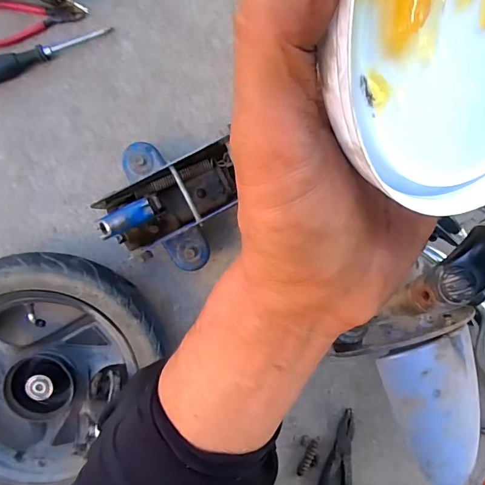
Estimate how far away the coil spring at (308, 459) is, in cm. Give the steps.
Edge pixels: (316, 438), (301, 476)
Actual size ≈ 6.5 cm
Size in pixels = √((316 - 301)² + (476 - 438)²) = 41 px
Focal length ≈ 390 px
Depth = focal length × actual size / size in pixels = 390 × 6.5 / 41 = 61.8 cm
